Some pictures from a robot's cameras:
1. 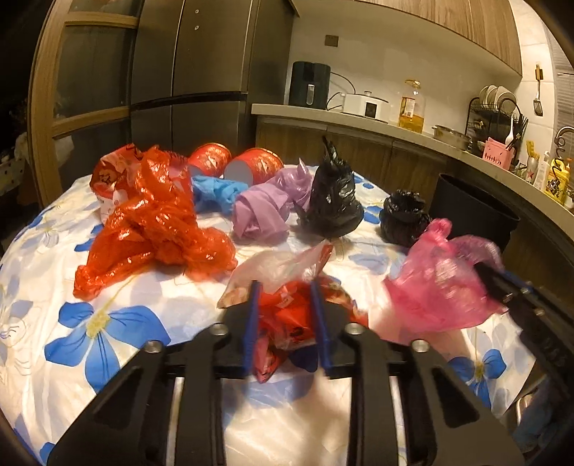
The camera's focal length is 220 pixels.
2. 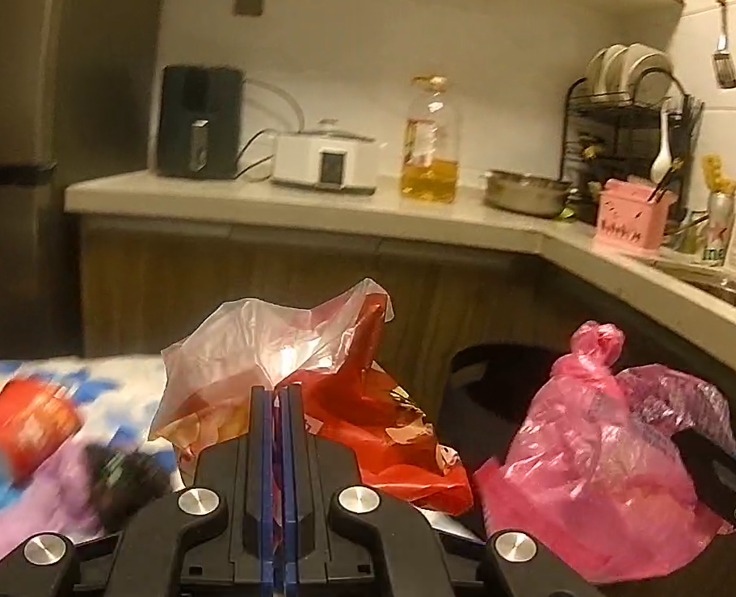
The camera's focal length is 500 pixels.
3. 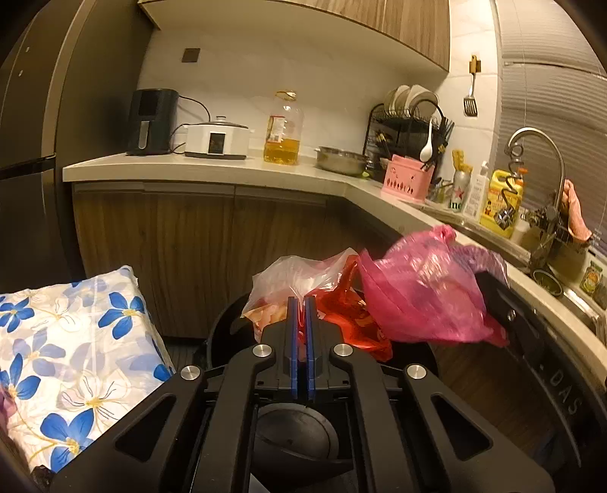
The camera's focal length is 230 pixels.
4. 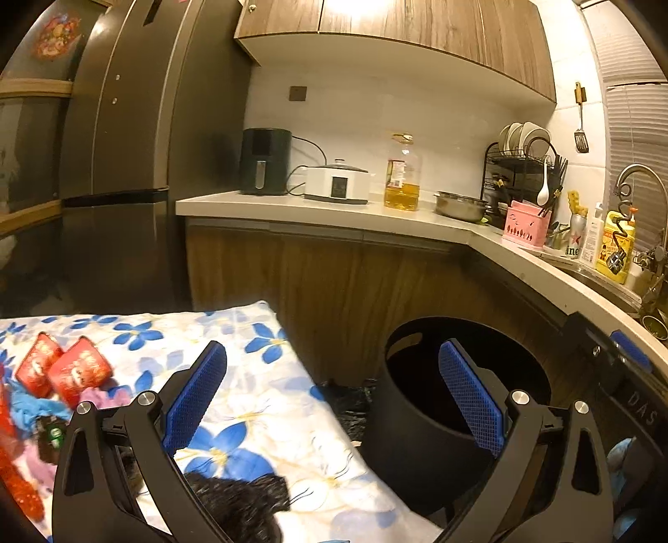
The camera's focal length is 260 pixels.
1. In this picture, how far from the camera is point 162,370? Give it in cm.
26.8 centimetres
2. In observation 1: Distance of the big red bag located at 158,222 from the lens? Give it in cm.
14.4 centimetres
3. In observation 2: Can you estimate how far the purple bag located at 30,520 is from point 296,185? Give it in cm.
104.4 centimetres
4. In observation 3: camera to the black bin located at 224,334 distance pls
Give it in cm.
20.8 centimetres
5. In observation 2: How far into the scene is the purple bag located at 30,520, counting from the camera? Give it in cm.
21.4 centimetres
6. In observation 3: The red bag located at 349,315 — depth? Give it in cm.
12.7 centimetres
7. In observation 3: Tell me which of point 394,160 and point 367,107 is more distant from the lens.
point 367,107
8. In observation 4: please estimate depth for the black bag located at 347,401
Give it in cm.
87.3 centimetres
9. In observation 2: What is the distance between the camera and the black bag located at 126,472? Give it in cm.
22.1 centimetres
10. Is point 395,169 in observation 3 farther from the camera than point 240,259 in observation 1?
yes
